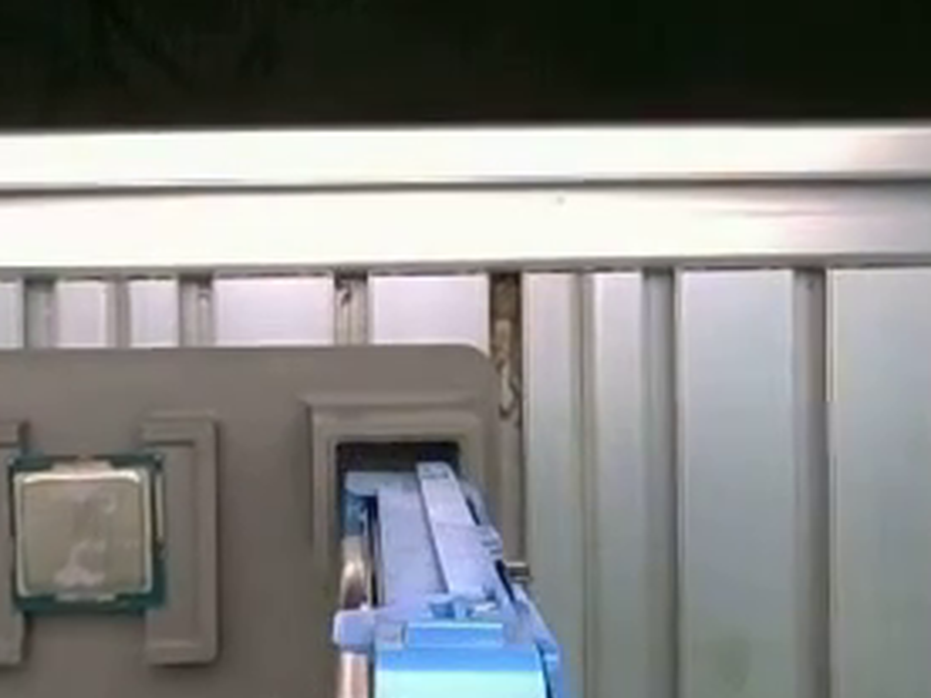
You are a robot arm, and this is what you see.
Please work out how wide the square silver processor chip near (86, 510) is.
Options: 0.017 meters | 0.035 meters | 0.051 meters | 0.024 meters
0.035 meters

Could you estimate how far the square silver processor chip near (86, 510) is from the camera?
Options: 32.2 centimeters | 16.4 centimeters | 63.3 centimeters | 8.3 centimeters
32.2 centimeters

